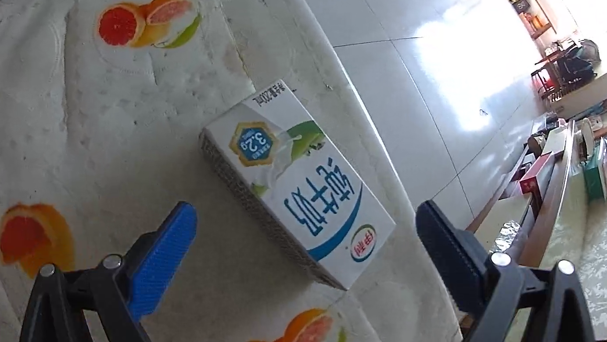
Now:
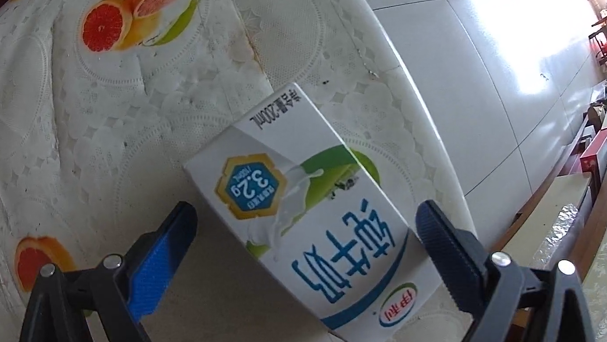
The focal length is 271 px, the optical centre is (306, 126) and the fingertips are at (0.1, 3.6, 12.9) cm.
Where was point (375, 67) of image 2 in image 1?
[331, 82]
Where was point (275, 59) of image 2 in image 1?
[258, 70]
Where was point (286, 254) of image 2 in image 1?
[279, 193]
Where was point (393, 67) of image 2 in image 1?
[344, 83]
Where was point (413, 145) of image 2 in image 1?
[360, 140]
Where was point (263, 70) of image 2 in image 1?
[249, 77]
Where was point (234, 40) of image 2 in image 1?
[228, 52]
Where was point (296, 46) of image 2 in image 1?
[273, 63]
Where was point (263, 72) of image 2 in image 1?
[249, 78]
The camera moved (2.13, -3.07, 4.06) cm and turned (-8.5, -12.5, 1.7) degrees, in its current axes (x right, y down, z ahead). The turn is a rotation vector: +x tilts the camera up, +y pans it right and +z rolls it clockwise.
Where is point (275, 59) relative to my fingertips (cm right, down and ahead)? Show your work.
Same point in image 1: (258, 70)
Lens distortion: small
With the camera's turn undone = (258, 70) rotated by (8.5, 12.5, -1.7) degrees = (315, 28)
Parallax in x = 315 - 275 = 40 px
Pixels from centre = 315 - 306 = 9 px
Depth = (focal length * move right - pixels from centre * move ahead) / parallax = (271 * 2.13 - 9 * 4.06) / 40 = (577.23 - 36.54) / 40 = 540.69 / 40 = 13.5 cm
Right of the camera = (x - centre x) * depth / focal length = (275 - 306) * 13.5 / 271 = -1.5 cm
Down from the camera = (y - centre y) * depth / focal length = (59 - 126) * 13.5 / 271 = -3.3 cm
Offset = (right, down, depth) - fingertips = (-1.5, -3.3, 13.5) - (0.1, 3.6, 12.9) = (-1.6, -6.9, 0.6) cm
Between the fingers? no
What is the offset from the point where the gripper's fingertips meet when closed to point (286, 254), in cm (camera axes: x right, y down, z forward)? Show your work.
Same point in image 1: (279, 193)
Lens distortion: small
With the camera's turn undone = (279, 193) rotated by (8.5, 12.5, -1.7) degrees = (340, 151)
Parallax in y = 151 - 254 = -103 px
Pixels from centre = 151 - 126 = 25 px
Depth = (focal length * move down - pixels from centre * move ahead) / parallax = (271 * (-3.07) - 25 * 4.06) / (-103) = (-831.97 - 101.5) / (-103) = -933.47 / (-103) = 9.1 cm
Right of the camera: about -0.7 cm
Down from the camera: about 4.7 cm
Offset = (right, down, depth) - fingertips = (-0.7, 4.7, 9.1) - (0.1, 3.6, 12.9) = (-0.8, 1.1, -3.8) cm
Between the fingers? maybe
